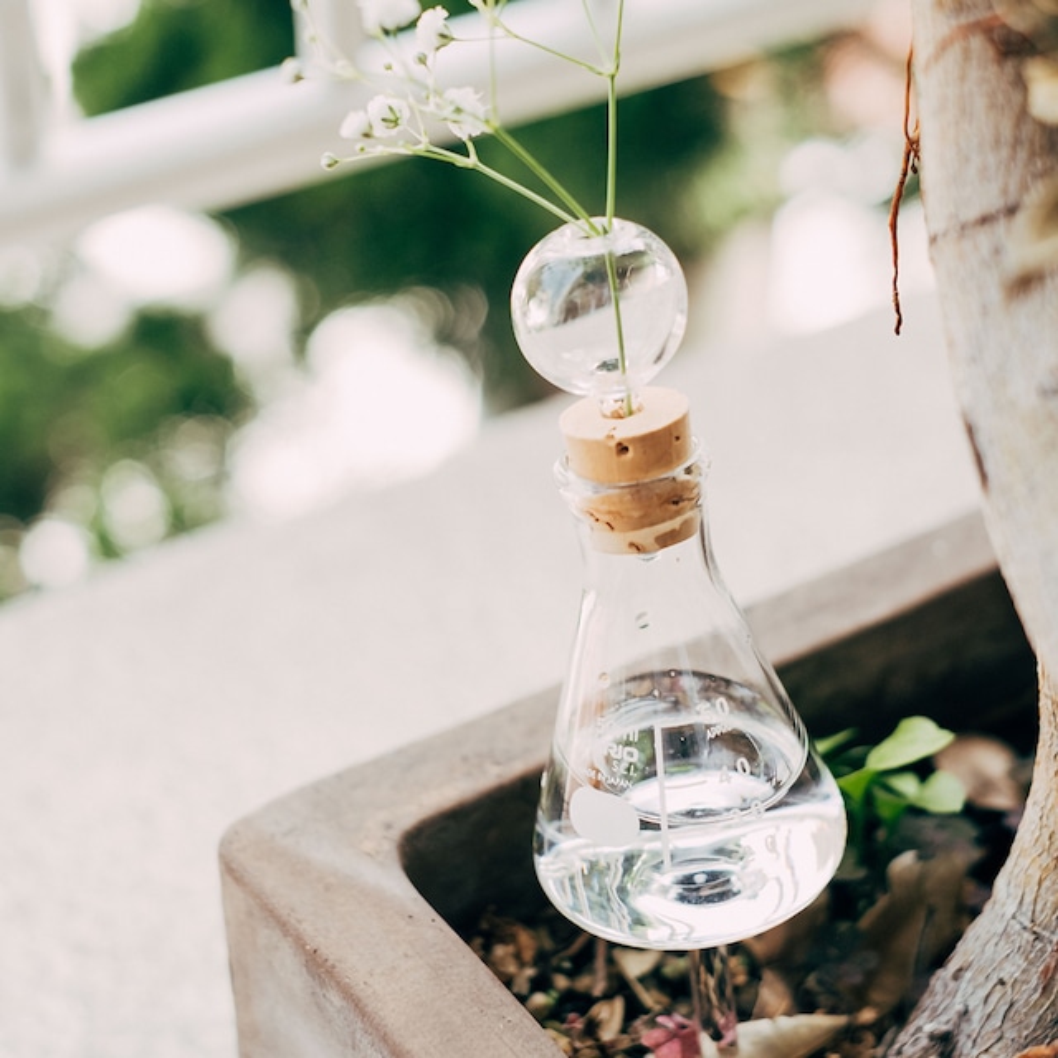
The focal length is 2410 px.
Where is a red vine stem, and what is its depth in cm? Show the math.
Pixel: (900, 190)
Edge pixels: (896, 333), (913, 52)
Size in the image = √((913 − 896)² + (333 − 52)²) = 282 px
Physical size ≈ 4.8 cm
Depth = focal length × physical size / size in the image = 2410 × 4.8 / 282 = 41.0 cm
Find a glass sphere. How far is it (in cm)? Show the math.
Pixel: (590, 314)
Edge pixels: (529, 362), (673, 253)
Size in the image = √((673 − 529)² + (362 − 253)²) = 181 px
Physical size ≈ 3.1 cm
Depth = focal length × physical size / size in the image = 2410 × 3.1 / 181 = 41.3 cm
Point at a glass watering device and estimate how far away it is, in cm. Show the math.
Pixel: (658, 652)
Edge pixels: (579, 228), (724, 1042)
Size in the image = √((724 − 579)² + (1042 − 228)²) = 827 px
Physical size ≈ 15.0 cm
Depth = focal length × physical size / size in the image = 2410 × 15.0 / 827 = 43.7 cm
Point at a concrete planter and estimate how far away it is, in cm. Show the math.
Pixel: (473, 802)
Edge pixels: (235, 981), (1002, 584)
Size in the image = √((1002 − 235)² + (981 − 584)²) = 864 px
Physical size ≈ 16.7 cm
Depth = focal length × physical size / size in the image = 2410 × 16.7 / 864 = 46.6 cm
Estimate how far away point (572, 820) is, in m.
0.439
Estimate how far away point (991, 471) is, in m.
0.364
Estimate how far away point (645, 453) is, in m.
0.409
